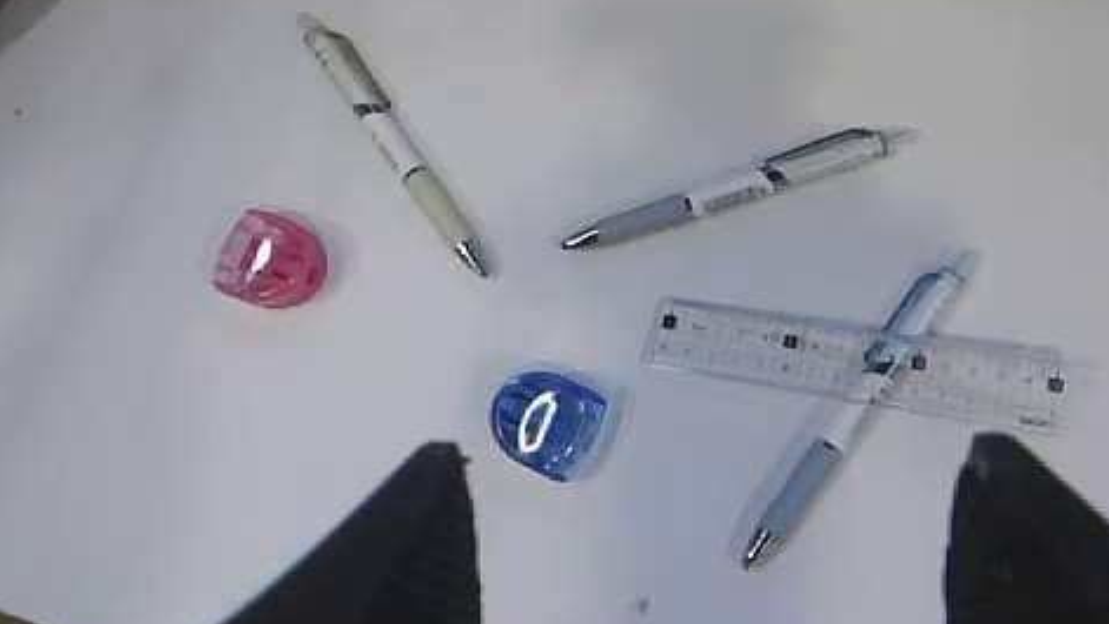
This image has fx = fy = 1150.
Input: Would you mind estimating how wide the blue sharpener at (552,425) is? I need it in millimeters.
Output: 47 mm or so.
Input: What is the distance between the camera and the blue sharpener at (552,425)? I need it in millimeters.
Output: I'd estimate 435 mm.
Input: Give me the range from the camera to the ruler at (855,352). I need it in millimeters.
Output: Around 447 mm.
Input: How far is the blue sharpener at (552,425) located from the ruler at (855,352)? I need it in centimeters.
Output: Close to 11.9 cm.
